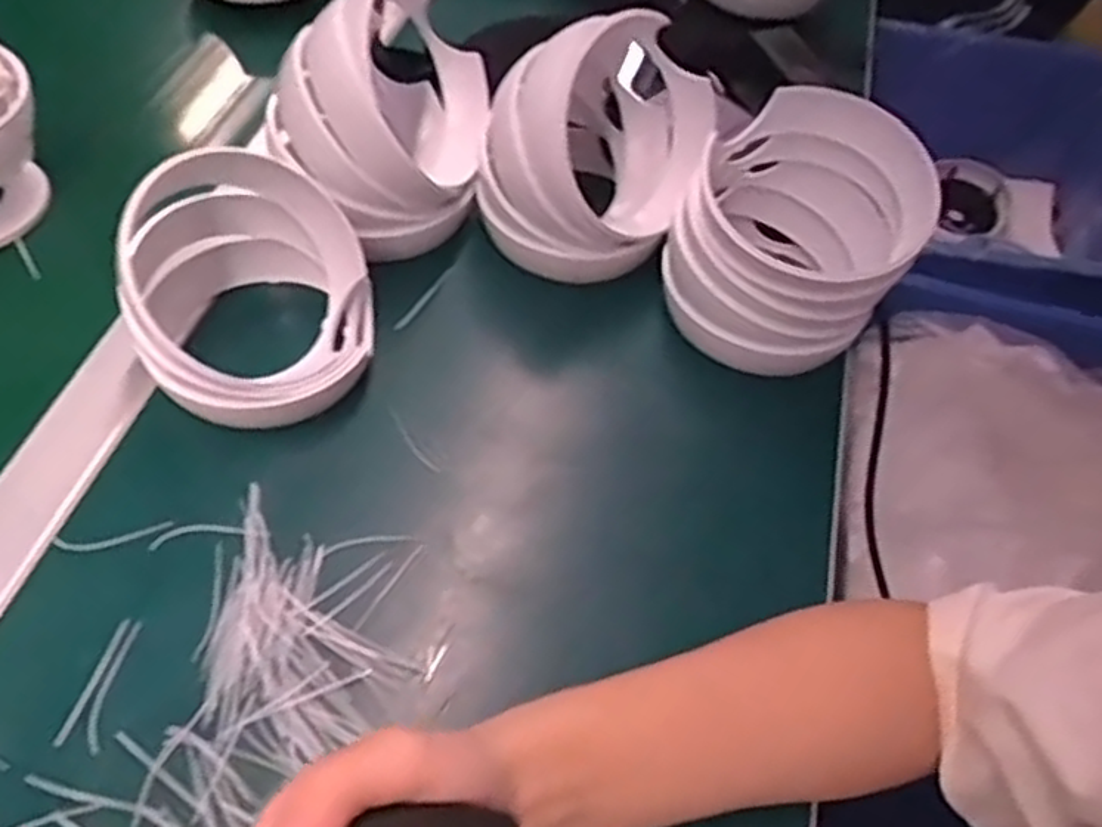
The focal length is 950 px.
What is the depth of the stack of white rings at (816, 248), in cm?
50.5
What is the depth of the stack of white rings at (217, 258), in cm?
46.3
